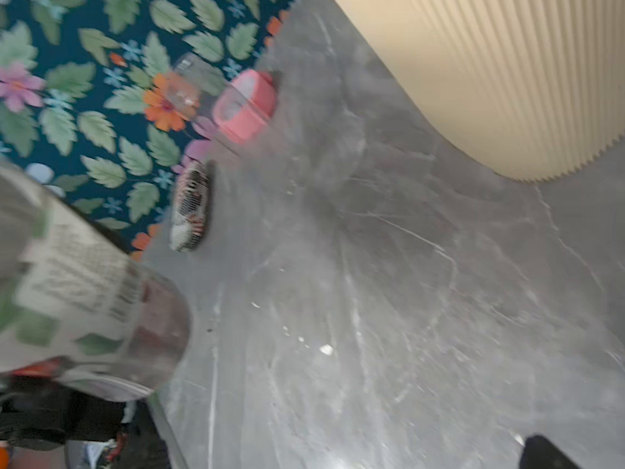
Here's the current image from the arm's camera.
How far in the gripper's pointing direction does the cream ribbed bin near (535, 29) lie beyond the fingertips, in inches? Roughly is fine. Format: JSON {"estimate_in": 6}
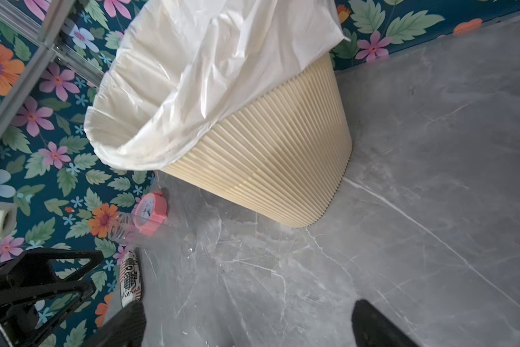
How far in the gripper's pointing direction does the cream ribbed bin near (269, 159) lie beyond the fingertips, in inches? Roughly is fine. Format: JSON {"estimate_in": 5}
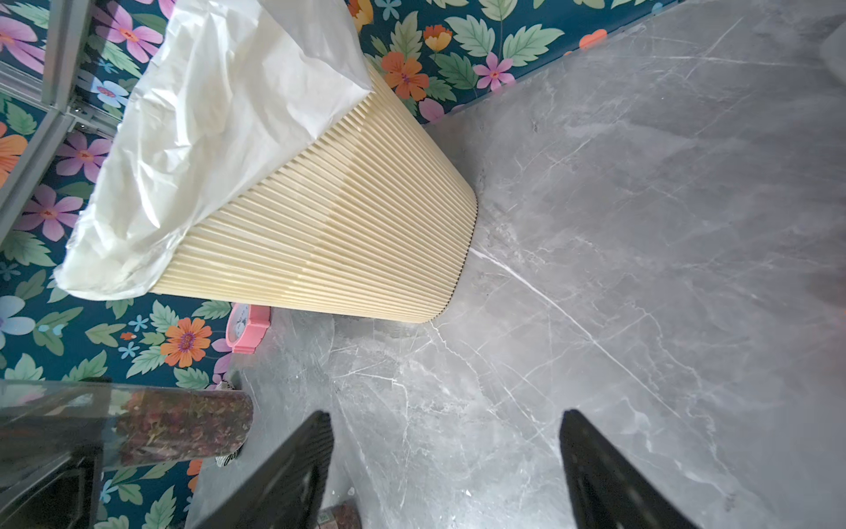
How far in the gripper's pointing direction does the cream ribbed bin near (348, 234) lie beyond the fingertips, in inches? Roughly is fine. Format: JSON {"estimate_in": 6}
